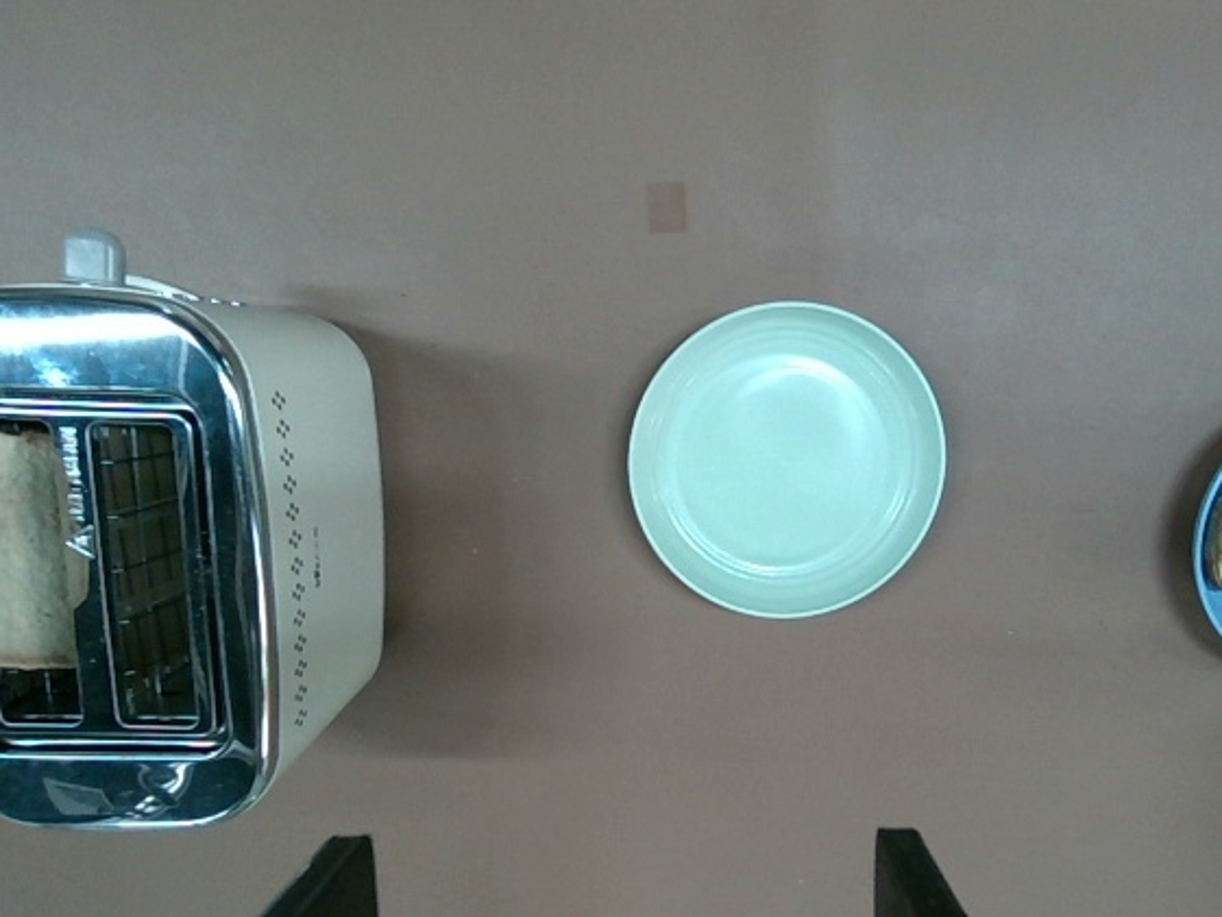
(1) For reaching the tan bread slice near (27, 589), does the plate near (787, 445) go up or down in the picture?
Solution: Down
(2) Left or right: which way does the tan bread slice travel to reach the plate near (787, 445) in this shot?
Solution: Right
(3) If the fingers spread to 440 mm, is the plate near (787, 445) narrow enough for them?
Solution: Yes
